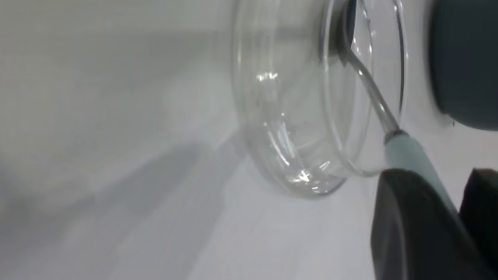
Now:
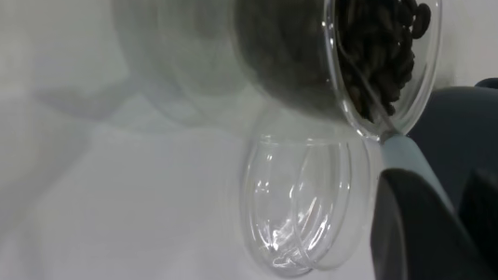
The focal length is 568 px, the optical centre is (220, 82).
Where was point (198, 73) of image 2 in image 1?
out of view
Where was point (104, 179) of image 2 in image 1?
out of view
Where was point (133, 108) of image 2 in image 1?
out of view
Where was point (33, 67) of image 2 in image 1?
out of view
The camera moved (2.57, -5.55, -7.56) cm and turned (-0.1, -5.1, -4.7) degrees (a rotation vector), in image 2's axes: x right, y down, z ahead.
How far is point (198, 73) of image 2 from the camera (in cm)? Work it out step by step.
Same point in image 1: out of view, so can't triangulate
Depth by eye: about 23.7 cm
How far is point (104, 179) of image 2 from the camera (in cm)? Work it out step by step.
Same point in image 1: out of view, so can't triangulate
Depth by eye: about 20.5 cm
